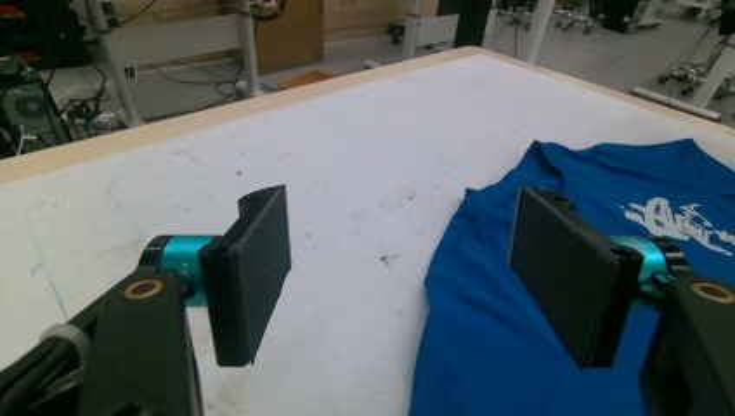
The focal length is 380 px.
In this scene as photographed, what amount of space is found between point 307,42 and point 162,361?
2.617 metres

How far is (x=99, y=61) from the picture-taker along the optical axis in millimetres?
2046

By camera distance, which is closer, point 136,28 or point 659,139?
point 659,139

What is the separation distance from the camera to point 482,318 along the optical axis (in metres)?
0.226

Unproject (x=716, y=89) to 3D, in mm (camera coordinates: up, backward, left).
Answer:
(707, -2226, -2077)

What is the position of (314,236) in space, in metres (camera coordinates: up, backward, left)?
(-0.021, -0.274, 0.039)

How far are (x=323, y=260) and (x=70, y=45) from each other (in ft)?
8.024

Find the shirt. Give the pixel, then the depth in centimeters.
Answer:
(487, 292), 24.2 centimeters

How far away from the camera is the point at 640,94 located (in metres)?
2.451

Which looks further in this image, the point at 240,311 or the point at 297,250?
the point at 297,250

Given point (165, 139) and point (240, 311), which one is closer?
point (240, 311)

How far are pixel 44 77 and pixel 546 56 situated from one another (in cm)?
327.5

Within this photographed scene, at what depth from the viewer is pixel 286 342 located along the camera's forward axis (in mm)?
207

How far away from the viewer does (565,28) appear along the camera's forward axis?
381.6 cm

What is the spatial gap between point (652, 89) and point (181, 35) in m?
2.876

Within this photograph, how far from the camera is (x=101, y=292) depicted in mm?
224

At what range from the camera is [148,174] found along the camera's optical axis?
12.52 inches

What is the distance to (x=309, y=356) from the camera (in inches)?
7.97
